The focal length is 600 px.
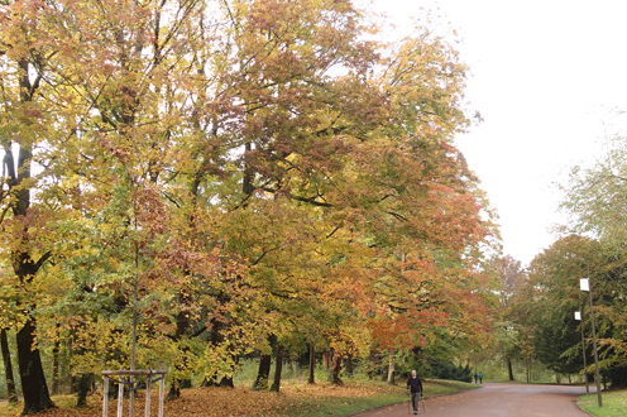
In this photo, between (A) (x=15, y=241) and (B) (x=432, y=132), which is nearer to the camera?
(A) (x=15, y=241)

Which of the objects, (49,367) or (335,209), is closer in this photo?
(335,209)

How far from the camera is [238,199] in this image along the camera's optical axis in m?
18.2

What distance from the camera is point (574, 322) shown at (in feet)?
118

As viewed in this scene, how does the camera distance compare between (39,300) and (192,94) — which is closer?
(39,300)

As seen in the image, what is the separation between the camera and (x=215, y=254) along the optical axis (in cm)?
1431

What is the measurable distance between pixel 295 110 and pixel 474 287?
19.4m

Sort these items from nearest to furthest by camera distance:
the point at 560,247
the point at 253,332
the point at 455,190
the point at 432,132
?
the point at 253,332, the point at 432,132, the point at 455,190, the point at 560,247

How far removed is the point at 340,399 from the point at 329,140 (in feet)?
41.8

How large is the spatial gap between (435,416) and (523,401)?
35.7 ft

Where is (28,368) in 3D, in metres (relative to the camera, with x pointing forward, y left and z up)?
(16.69, 8.03, -4.50)

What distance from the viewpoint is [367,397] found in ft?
90.3

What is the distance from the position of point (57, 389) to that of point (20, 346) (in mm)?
11680

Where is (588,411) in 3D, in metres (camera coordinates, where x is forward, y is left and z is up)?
(23.11, -10.39, -7.67)

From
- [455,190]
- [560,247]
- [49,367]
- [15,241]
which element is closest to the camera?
[15,241]

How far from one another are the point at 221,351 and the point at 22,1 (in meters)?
9.49

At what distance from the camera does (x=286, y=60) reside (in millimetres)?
15829

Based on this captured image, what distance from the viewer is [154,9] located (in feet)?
54.4

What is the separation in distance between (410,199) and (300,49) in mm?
5614

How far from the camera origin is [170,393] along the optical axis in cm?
2023

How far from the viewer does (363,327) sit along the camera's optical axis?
21.7 m

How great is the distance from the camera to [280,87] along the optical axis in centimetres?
1626

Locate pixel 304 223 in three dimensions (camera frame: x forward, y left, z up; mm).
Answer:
(16683, 273, -400)
